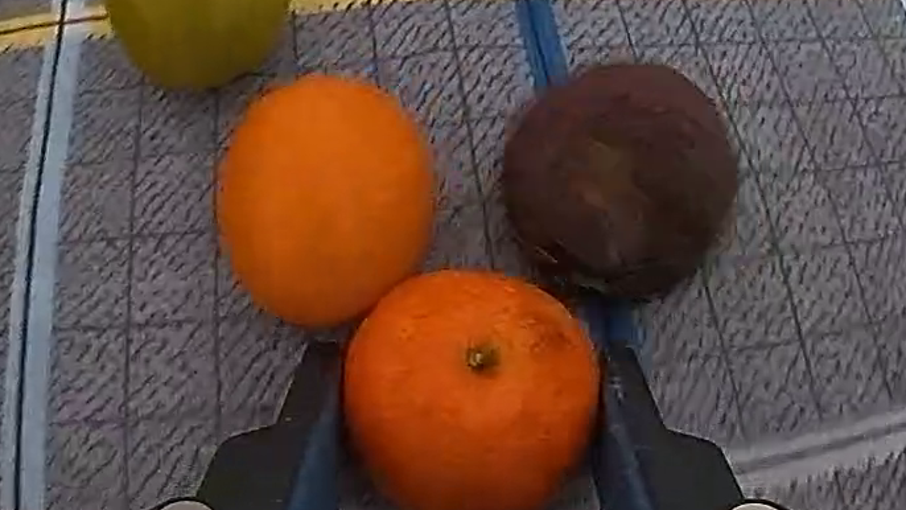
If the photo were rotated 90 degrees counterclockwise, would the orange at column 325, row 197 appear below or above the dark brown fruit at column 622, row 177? Below.
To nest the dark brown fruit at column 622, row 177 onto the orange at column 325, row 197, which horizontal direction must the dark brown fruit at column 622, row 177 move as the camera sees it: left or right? Left.
